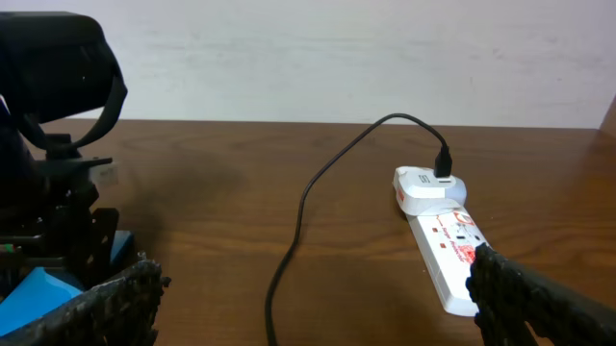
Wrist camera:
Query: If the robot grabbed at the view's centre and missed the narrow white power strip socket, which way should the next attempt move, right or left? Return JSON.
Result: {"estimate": "right"}
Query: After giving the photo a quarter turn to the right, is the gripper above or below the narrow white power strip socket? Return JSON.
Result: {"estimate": "above"}
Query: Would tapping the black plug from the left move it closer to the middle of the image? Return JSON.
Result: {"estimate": "no"}
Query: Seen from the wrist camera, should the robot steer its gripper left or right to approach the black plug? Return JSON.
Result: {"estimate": "right"}
